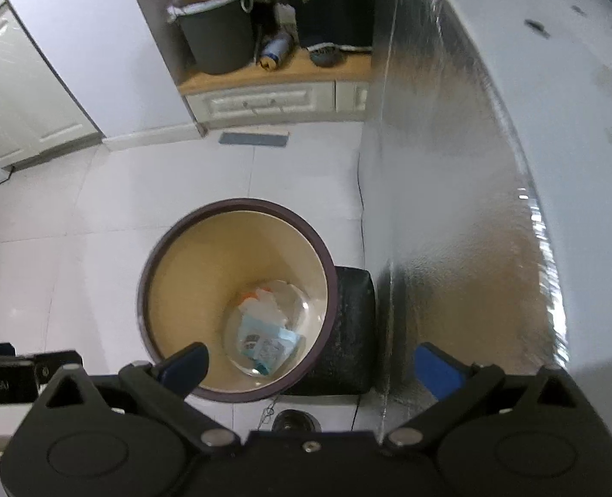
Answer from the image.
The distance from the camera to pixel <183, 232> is 40 cm.
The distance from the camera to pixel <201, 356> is 12 cm.
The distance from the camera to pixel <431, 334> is 26 cm.
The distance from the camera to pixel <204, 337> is 50 cm.
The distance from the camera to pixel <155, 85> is 88 cm.
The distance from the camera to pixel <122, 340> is 86 cm.
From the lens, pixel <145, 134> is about 109 cm away.
